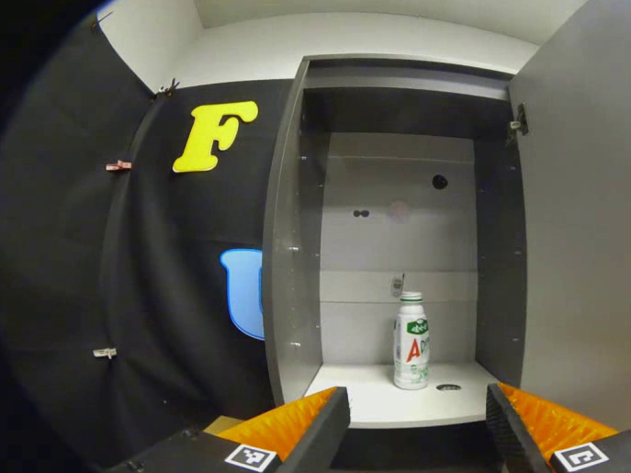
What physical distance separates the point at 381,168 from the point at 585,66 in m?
0.52

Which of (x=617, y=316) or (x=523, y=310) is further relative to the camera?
(x=523, y=310)

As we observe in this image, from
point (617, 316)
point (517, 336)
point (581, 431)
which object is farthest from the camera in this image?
point (517, 336)

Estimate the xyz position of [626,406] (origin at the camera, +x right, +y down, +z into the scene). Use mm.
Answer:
(255, 180, 102)

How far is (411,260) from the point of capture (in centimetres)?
63.2

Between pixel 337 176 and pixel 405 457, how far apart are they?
733 millimetres

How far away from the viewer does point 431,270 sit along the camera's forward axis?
62.1 cm

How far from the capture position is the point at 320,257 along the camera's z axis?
658 millimetres

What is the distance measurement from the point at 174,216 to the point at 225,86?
614mm

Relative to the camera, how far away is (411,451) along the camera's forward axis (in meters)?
0.45

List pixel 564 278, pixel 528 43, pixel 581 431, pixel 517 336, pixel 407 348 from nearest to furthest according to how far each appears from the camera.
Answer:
pixel 581 431
pixel 564 278
pixel 517 336
pixel 407 348
pixel 528 43

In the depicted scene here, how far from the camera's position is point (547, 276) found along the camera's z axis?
0.29 m

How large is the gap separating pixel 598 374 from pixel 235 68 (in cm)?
153.2

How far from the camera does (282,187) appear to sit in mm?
405

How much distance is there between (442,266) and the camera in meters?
0.62

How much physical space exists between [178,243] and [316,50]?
1.06 meters

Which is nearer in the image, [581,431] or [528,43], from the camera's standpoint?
[581,431]

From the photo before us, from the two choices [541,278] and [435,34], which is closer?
[541,278]

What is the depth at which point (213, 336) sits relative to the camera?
872mm

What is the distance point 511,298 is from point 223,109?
115.4cm

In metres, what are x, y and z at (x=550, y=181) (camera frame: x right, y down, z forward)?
(0.293, -0.088, 0.282)

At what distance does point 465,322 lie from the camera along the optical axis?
0.59 meters

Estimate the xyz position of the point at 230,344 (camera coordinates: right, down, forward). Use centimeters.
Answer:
(-29.6, 37.4, 86.2)
